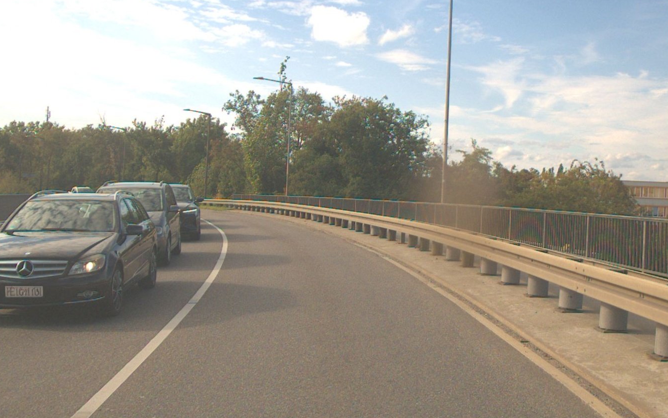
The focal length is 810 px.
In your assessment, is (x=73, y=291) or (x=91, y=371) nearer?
(x=91, y=371)

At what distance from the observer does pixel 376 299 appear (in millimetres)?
11320

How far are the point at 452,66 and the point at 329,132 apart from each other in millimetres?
28833

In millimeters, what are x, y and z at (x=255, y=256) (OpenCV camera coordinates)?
(-1749, 1014, 18178)

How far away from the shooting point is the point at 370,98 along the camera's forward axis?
217ft

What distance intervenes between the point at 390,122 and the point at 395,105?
1875mm

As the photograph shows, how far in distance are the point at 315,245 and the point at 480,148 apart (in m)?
52.4

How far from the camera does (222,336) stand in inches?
334

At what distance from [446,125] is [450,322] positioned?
19.7 meters

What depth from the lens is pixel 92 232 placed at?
34.6 feet

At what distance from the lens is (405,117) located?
195 feet

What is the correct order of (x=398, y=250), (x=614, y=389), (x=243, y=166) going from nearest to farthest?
(x=614, y=389) < (x=398, y=250) < (x=243, y=166)

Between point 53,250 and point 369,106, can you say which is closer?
point 53,250

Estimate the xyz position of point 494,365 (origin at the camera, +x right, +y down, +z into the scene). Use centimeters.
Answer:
(143, 133, 714)

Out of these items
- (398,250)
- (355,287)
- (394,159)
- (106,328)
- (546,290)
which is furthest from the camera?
(394,159)

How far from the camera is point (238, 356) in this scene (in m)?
7.62

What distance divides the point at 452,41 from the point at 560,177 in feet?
119

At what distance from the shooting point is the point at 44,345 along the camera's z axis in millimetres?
8145

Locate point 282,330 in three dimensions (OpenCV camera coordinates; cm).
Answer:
(-56, 126, 885)

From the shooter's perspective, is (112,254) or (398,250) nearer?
(112,254)

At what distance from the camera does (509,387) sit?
20.8 feet

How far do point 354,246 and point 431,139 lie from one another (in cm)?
3876

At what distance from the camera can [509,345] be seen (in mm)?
7910
